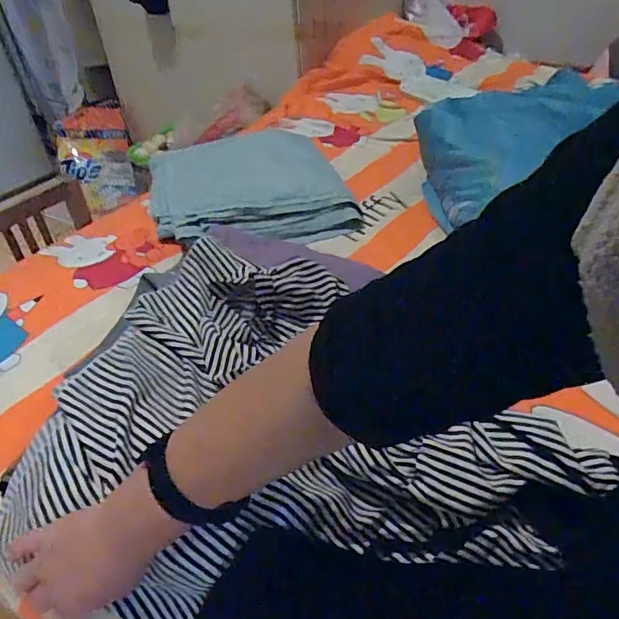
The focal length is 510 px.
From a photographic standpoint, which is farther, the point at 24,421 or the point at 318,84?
the point at 318,84

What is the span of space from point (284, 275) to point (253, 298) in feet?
0.146

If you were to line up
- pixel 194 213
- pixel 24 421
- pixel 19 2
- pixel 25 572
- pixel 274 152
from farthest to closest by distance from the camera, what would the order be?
pixel 19 2
pixel 274 152
pixel 194 213
pixel 24 421
pixel 25 572

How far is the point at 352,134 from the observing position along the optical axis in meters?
1.118

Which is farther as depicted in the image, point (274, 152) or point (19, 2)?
point (19, 2)

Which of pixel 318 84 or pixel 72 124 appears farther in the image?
pixel 72 124

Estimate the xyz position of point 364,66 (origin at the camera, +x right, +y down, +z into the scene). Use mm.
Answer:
(135, -597, 1267)

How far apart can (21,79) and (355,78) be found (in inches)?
61.55

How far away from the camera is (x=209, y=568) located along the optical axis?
0.424m

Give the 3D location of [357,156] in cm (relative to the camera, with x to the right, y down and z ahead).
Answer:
(9.8, -31.2, 105.0)

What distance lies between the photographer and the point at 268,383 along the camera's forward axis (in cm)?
34.7

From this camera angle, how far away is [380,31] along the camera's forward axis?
1246 millimetres

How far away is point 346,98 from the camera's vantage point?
124.5cm

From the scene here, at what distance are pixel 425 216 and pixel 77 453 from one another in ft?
2.065

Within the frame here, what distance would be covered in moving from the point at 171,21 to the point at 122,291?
1.080m

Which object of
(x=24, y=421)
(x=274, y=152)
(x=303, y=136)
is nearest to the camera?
(x=24, y=421)

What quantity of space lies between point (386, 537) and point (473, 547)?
7.8 cm

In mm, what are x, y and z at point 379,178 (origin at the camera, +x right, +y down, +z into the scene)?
(145, -271, 1063)

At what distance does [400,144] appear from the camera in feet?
3.478

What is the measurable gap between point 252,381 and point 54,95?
7.243 feet

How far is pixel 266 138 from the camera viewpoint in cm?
105.7

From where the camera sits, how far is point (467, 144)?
0.829m

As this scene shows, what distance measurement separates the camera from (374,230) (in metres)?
0.855
